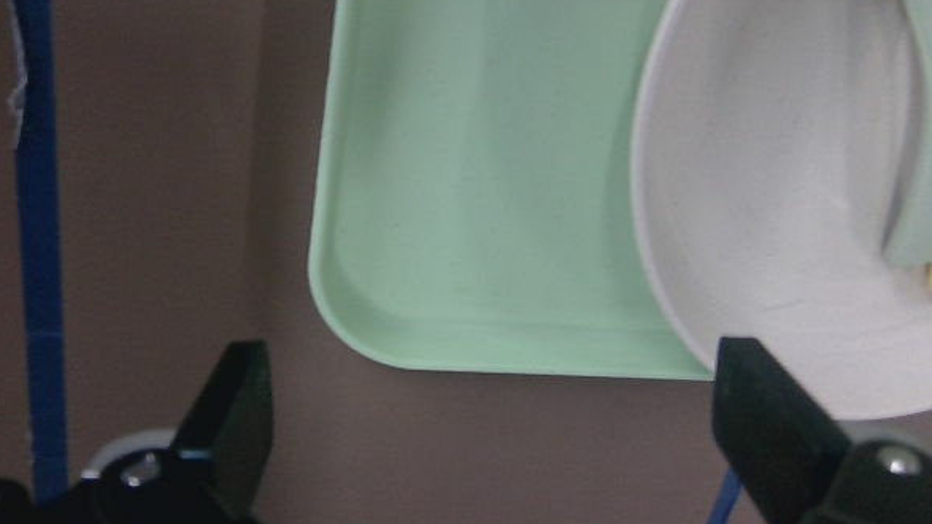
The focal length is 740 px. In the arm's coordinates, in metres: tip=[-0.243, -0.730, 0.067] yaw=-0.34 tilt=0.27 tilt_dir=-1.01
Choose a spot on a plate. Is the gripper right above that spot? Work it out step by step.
Plate: at (778, 107)
Going straight down, the gripper lands at: (434, 235)
Offset right in the picture ≈ 0.104 m
Offset up in the picture ≈ 0.033 m
Picture right, in the arm's axes = (cos(yaw), sin(yaw)) = (cos(-0.34), sin(-0.34)) = (0.943, -0.333)
Picture up, in the arm's axes = (-sin(yaw), cos(yaw)) = (0.333, 0.943)
Move = offset right × picture right + offset up × picture up = 0.104 × (0.943, -0.333) + 0.033 × (0.333, 0.943) = (0.109, -0.004) m
Target = tip + move = (-0.243, -0.730) + (0.109, -0.004) = (-0.134, -0.734) m
Length of the move = √(0.109² + (-0.004)²) = 0.109 m
Lined up (within 0.02 m)? 0.109 ≥ 0.02, so no
